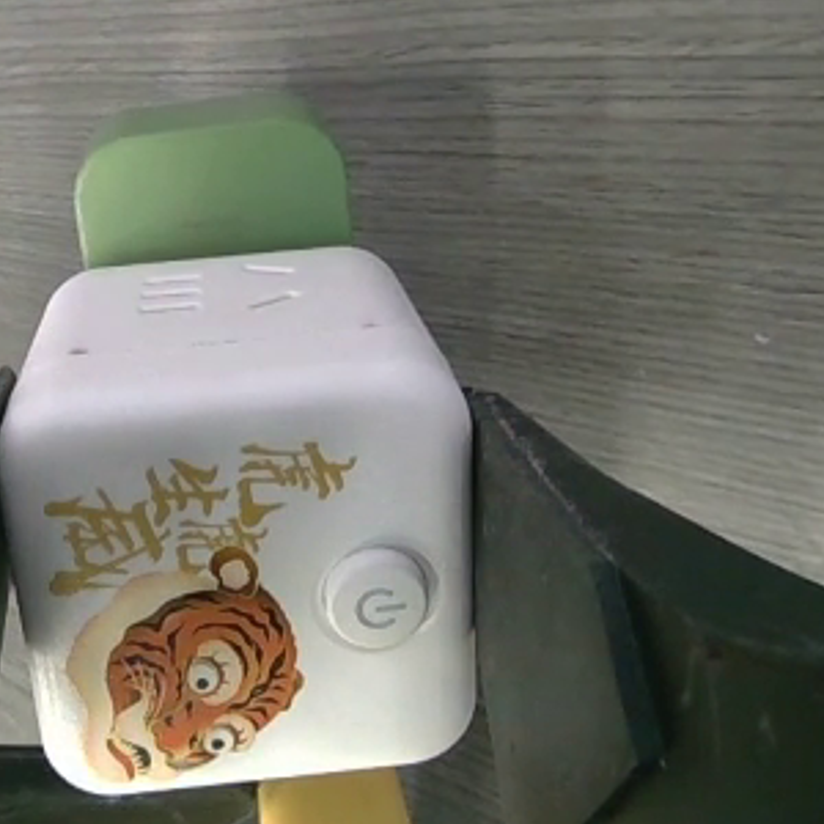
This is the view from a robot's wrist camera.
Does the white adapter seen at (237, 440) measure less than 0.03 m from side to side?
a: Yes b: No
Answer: b
